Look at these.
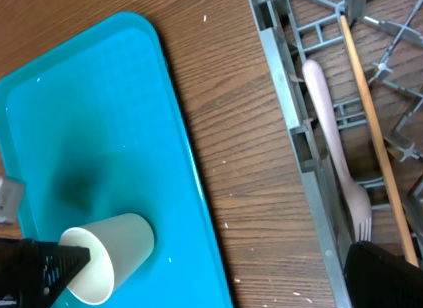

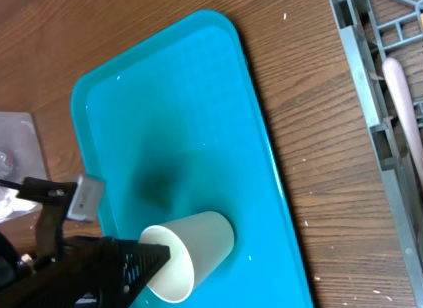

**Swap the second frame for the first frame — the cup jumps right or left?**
left

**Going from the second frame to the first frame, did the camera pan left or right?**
right

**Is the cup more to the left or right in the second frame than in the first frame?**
right

